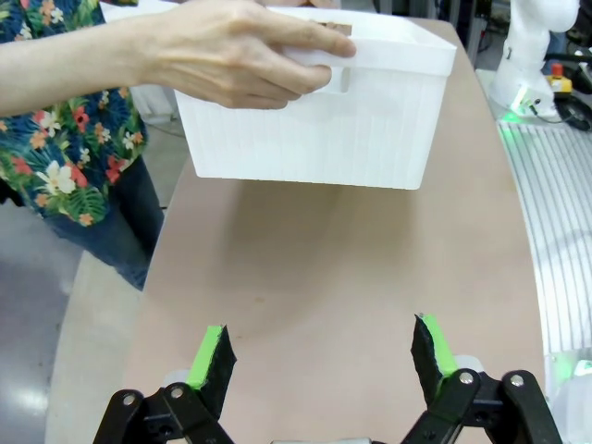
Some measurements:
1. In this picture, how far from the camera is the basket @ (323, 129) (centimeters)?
32.5
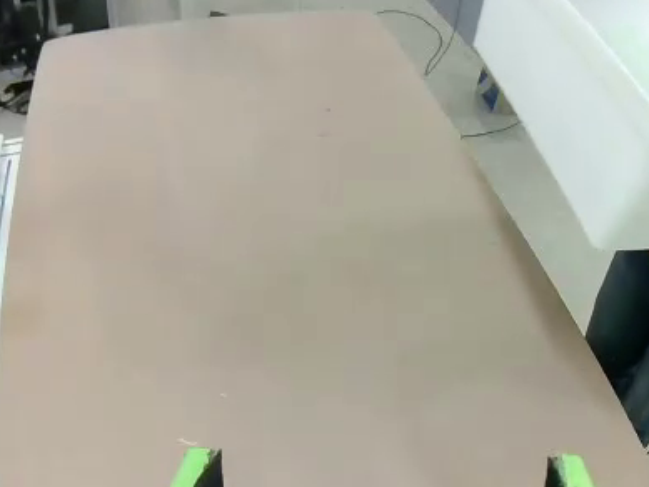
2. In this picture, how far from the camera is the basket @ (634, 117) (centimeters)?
39.3
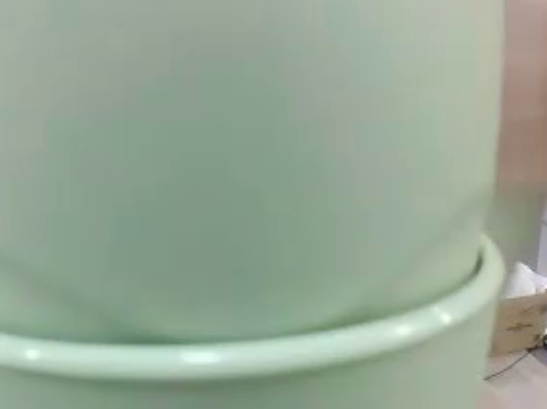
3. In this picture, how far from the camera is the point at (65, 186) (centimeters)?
6.0
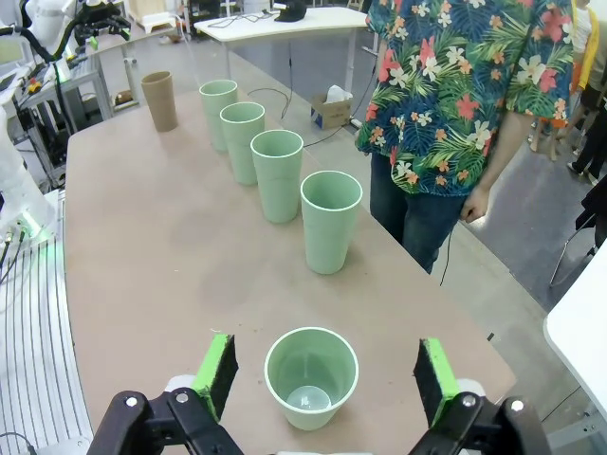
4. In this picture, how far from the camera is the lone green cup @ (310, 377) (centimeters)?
42.0
